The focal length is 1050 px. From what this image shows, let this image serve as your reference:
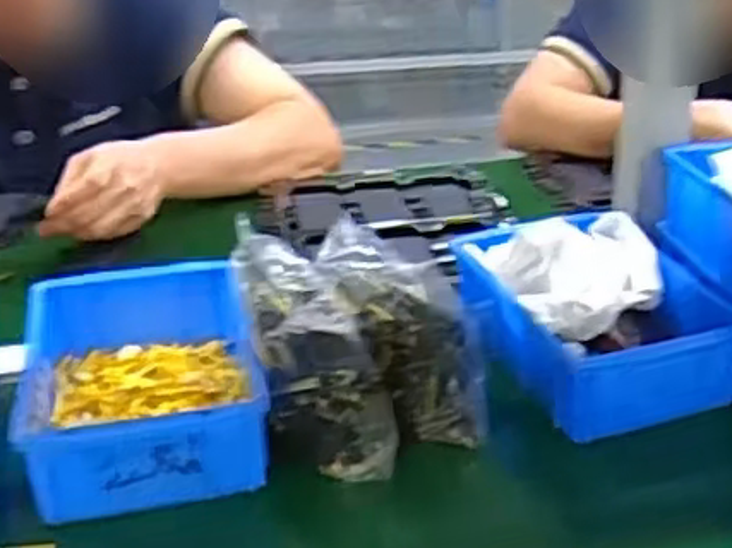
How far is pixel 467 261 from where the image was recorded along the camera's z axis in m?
0.77

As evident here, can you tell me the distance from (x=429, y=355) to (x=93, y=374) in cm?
23.1

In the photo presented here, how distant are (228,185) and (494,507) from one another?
1.459 feet

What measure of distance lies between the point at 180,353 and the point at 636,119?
0.39 meters

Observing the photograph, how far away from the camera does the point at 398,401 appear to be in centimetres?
67.1

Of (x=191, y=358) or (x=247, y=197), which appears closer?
(x=191, y=358)

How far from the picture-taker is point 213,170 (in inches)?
39.81

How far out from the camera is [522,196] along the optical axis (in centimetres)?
104.7

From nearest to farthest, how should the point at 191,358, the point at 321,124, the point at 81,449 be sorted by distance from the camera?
1. the point at 81,449
2. the point at 191,358
3. the point at 321,124

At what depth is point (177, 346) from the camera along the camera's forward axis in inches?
30.09

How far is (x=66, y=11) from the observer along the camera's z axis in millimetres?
1102

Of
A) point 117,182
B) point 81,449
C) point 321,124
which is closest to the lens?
point 81,449

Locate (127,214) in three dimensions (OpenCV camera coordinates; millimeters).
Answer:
(-204, -51, 933)

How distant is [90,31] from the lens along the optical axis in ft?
3.68

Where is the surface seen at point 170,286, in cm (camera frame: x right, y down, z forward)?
(-13.8, 0.9, 76.7)

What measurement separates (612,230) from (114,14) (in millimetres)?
600

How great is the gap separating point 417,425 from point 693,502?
0.26 m

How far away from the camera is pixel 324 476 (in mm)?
654

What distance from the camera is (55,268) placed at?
94.7 centimetres

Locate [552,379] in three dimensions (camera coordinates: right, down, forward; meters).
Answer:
(0.119, 0.067, 0.663)

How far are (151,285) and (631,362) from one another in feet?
1.12

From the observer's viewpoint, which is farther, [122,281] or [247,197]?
[247,197]
